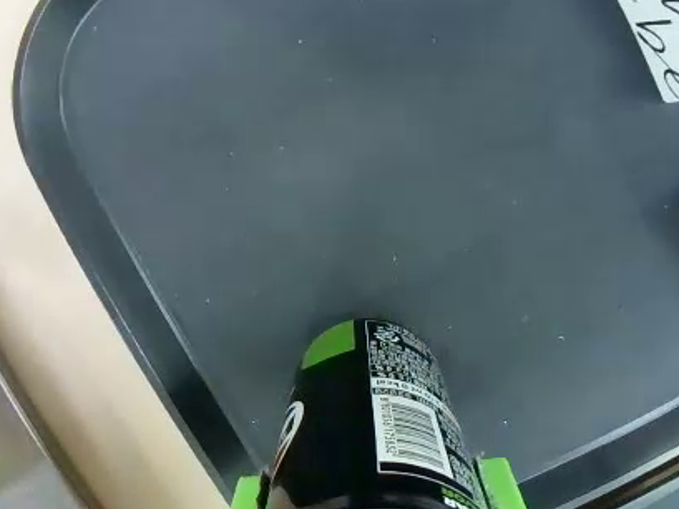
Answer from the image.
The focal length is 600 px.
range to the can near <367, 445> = 11.7 centimetres.
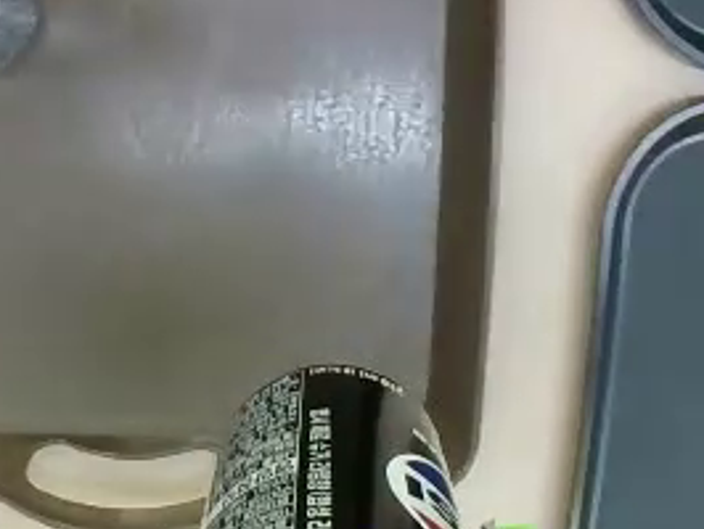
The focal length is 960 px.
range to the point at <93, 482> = 39.2 centimetres.
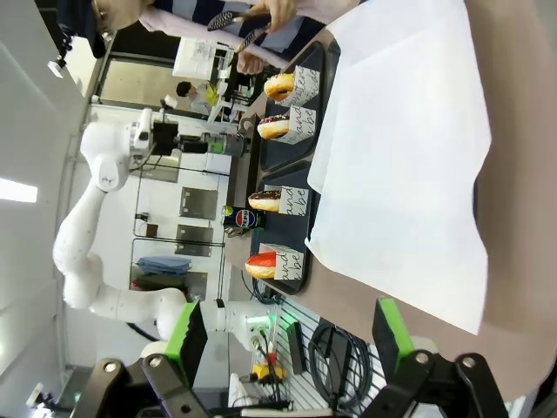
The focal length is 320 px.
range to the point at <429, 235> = 30.4 centimetres.
